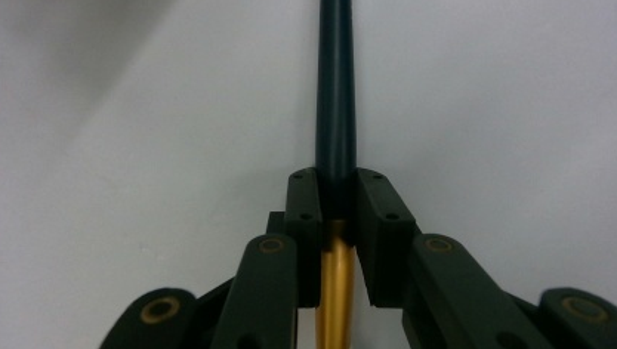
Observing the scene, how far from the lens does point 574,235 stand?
0.11 m

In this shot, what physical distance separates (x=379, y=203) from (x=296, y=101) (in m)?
0.05

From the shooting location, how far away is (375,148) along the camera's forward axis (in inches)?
4.20

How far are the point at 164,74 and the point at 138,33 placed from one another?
0.049 feet

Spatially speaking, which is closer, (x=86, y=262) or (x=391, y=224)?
(x=391, y=224)

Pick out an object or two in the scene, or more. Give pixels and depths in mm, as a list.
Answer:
- dark handle (336, 85): 87 mm
- gold ferrule (336, 290): 91 mm

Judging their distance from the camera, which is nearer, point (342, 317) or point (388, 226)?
point (388, 226)

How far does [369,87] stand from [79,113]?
0.10 meters

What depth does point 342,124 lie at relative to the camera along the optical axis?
0.286 feet

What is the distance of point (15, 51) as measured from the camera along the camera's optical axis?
0.10m

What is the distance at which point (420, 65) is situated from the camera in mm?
102

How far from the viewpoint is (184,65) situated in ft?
0.34

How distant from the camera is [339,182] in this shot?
8.8cm

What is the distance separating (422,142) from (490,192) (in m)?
0.03

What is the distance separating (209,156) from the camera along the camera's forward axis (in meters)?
0.11

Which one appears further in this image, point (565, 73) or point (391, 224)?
point (565, 73)

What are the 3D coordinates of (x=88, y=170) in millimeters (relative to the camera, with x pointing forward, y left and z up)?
(108, 75, 1)

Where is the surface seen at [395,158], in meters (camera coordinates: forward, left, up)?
(0.107, -0.029, 0.005)
